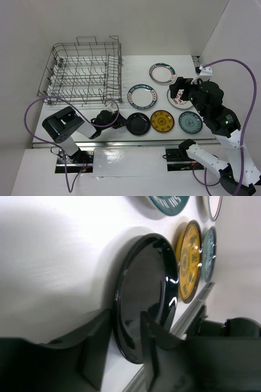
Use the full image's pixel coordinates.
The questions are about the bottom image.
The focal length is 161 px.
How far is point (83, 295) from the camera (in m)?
0.126
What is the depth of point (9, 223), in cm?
8.1
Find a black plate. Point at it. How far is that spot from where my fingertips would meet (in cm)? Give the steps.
Where the fingertips would meet: pixel (123, 313), depth ~ 14.9 cm
Black plate: pixel (146, 277), depth ~ 18.9 cm
Forward = object depth - fingertip depth = 18.9 - 14.9 = 4.0 cm
Right of the fingertips ~ 2.5 cm
Down from the fingertips ~ -3.7 cm
Total distance = sqrt(forward**2 + right**2 + down**2) = sqrt(4.0**2 + 2.5**2 + (-3.7)**2) = 6.0 cm
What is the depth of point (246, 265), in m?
0.566
